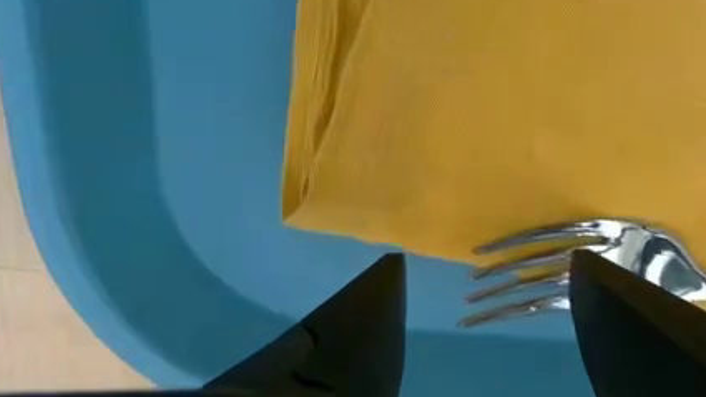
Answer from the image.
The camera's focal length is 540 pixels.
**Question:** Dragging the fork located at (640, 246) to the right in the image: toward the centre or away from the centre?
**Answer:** away from the centre

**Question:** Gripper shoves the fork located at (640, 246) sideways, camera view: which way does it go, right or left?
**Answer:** right

